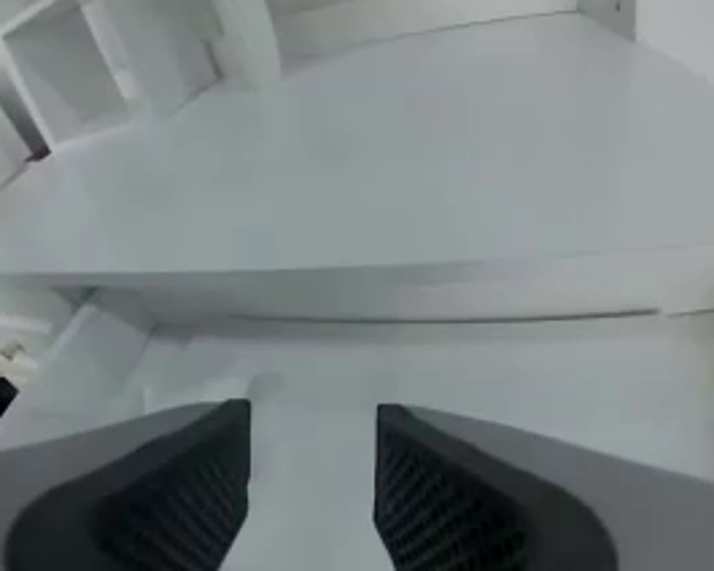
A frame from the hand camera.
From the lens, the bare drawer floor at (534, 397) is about 271 millimeters away.
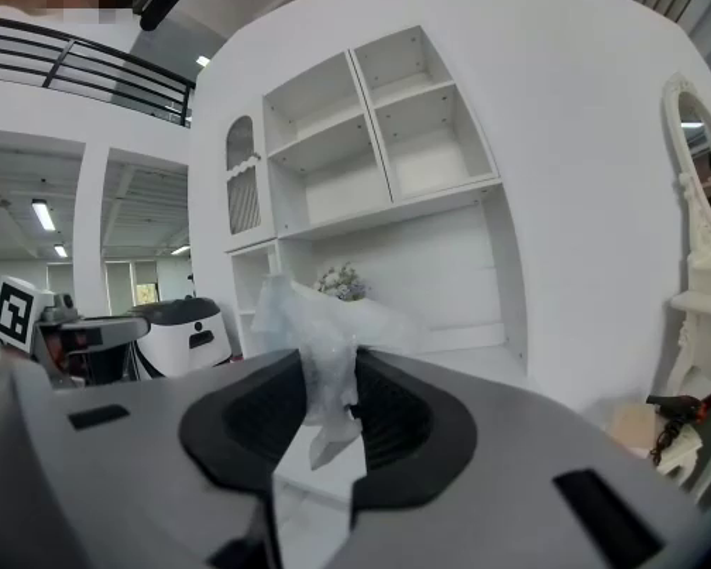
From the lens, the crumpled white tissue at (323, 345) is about 101 millimeters away.
